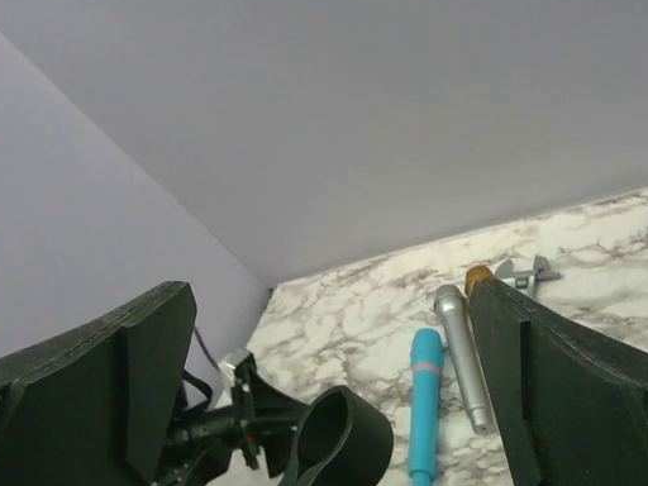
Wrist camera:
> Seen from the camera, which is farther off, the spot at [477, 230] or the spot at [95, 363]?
the spot at [477, 230]
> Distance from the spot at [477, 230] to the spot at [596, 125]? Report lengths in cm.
26.4 centimetres
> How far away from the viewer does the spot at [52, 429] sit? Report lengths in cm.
8.2 centimetres
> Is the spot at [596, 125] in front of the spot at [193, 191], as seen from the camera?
yes
